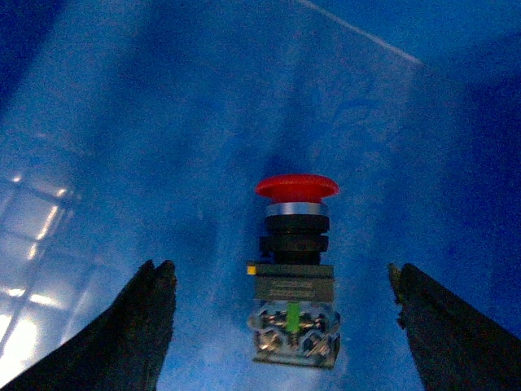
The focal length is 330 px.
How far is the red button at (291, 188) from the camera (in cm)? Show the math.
Real size ~ 4.1 cm
Edges: (255, 189), (338, 187)
Apparent size = sqrt((338 - 255)**2 + (189 - 187)**2) = 83 px
Depth = focal length * real size / apparent size = 330 * 4.1 / 83 = 16.3 cm
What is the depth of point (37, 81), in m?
0.17
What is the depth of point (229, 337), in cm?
16.2
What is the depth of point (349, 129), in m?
0.21
